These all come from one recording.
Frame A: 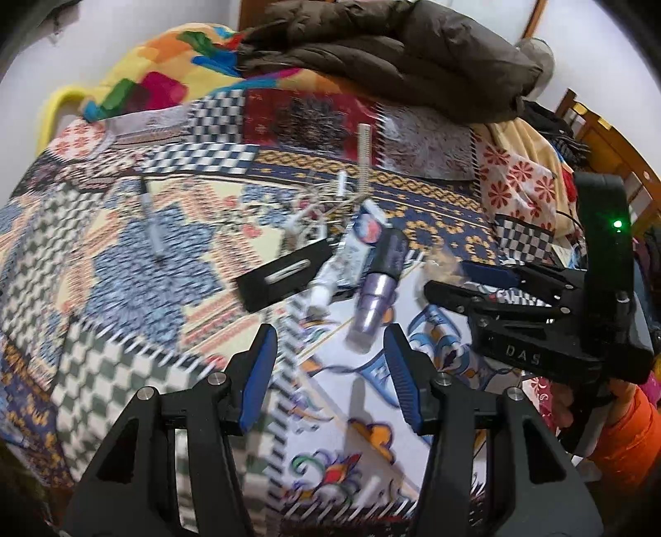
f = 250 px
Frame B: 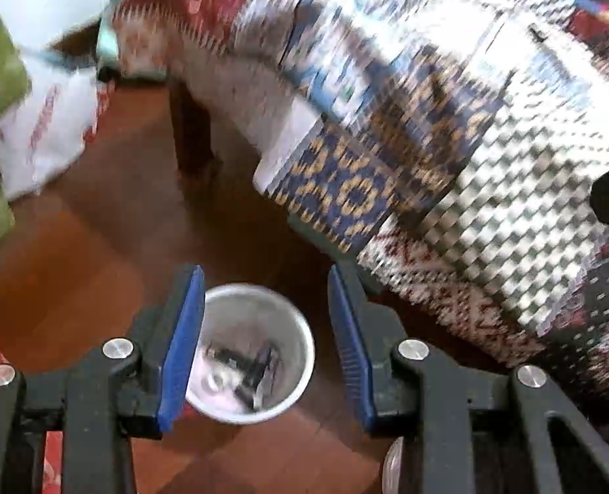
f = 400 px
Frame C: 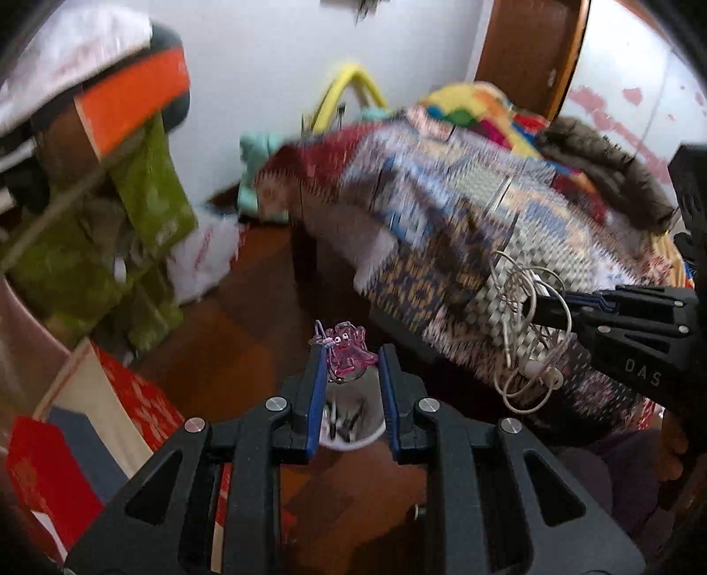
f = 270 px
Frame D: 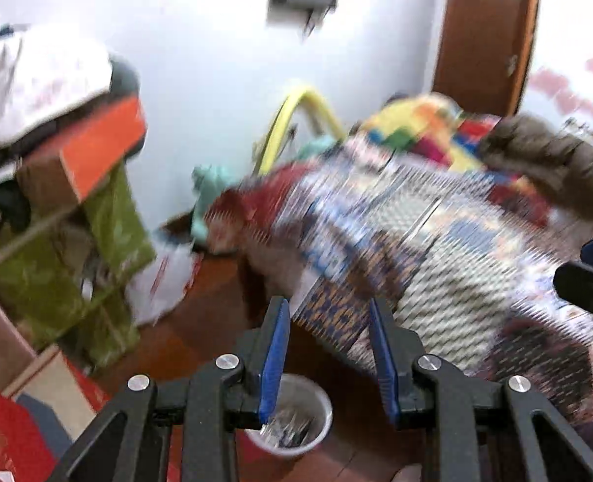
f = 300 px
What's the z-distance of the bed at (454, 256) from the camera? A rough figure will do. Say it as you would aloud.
fifty-three centimetres
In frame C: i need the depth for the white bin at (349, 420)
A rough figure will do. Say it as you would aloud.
sixty centimetres
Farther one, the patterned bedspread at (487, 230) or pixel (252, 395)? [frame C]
pixel (252, 395)
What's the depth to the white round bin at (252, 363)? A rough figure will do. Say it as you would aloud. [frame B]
sixty-five centimetres
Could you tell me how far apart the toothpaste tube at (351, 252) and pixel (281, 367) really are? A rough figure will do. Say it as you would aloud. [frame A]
nine centimetres
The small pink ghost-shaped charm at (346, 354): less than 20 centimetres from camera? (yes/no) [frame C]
yes
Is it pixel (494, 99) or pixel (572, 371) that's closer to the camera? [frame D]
pixel (572, 371)
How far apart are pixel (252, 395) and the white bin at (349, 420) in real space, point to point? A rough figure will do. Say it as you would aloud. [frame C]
twenty-six centimetres
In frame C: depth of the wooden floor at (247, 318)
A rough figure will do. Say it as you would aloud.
seventy-seven centimetres
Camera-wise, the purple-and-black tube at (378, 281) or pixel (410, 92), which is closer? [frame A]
the purple-and-black tube at (378, 281)
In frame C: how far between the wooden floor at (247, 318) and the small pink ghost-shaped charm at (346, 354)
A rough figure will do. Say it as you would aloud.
seventy-two centimetres
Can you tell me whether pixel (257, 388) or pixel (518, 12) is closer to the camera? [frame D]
pixel (257, 388)
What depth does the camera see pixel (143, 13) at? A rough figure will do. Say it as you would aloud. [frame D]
seventy-one centimetres
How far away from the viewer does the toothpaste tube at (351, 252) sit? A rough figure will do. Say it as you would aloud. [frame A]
nineteen centimetres
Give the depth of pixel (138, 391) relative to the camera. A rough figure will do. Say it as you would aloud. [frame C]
thirty-nine centimetres
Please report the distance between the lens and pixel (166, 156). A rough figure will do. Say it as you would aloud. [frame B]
eighty-three centimetres
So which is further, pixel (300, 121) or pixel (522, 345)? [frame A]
pixel (300, 121)
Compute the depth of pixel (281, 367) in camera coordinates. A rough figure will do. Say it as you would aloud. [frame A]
fifteen centimetres
